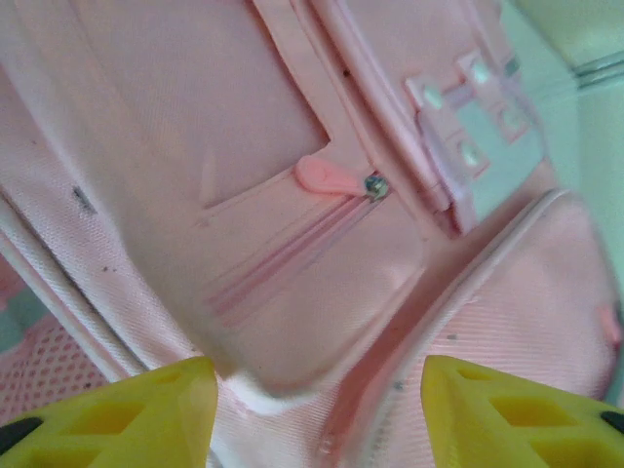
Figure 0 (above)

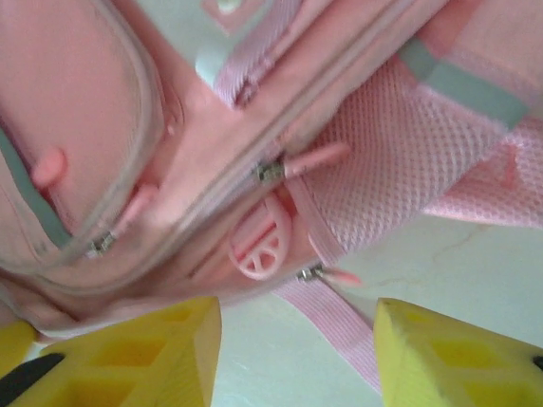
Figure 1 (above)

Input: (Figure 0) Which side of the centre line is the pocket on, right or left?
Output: Right.
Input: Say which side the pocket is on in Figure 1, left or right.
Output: Left.
